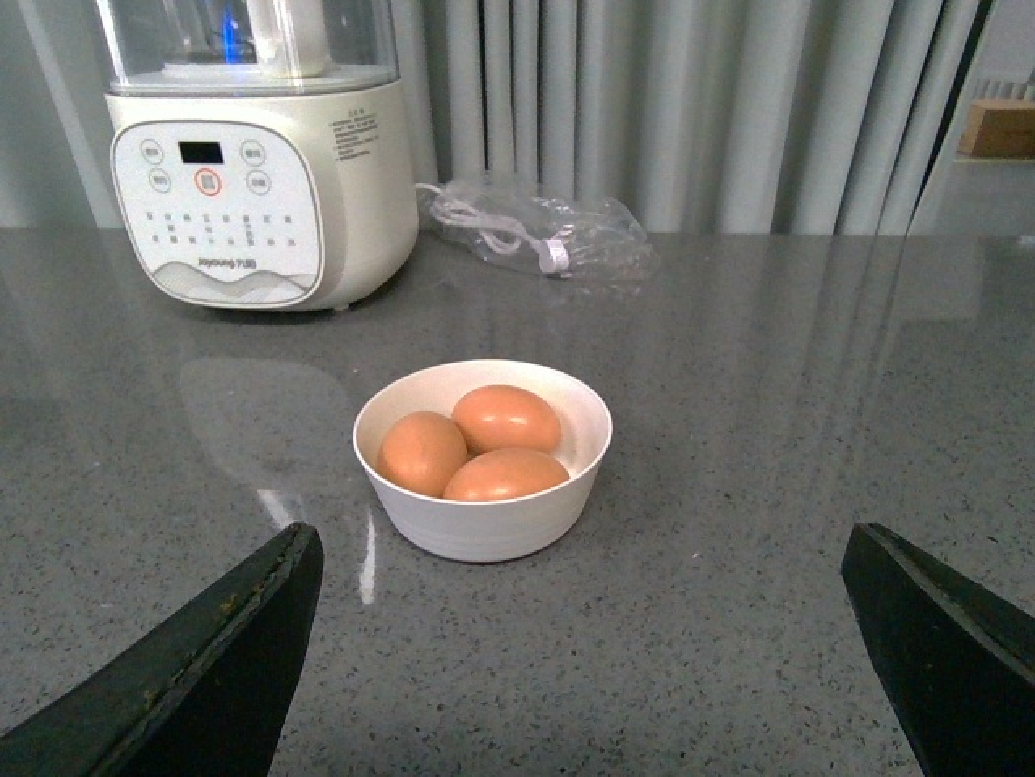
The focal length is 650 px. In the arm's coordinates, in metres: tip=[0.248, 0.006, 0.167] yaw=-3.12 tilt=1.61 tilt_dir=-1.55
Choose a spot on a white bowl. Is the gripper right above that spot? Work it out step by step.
White bowl: pixel (505, 530)
Spot straight below the gripper: below the image
Offset right in the image ≈ -0.016 m
Offset up in the image ≈ 0.127 m
Image right, in the arm's axes = (cos(yaw), sin(yaw)) = (cos(-3.12), sin(-3.12)) = (-1.000, -0.022)
Image up, in the arm's axes = (-sin(yaw), cos(yaw)) = (0.022, -1.000)
Move = offset right × image right + offset up × image up = -0.016 × (-1.000, -0.022) + 0.127 × (0.022, -1.000) = (0.019, -0.127) m
Target = tip + move = (0.248, 0.006) + (0.019, -0.127) = (0.267, -0.121) m
Distance to move = √(0.019² + (-0.127)²) = 0.128 m
Lined up (within 0.02 m)? 0.128 ≥ 0.02, so no
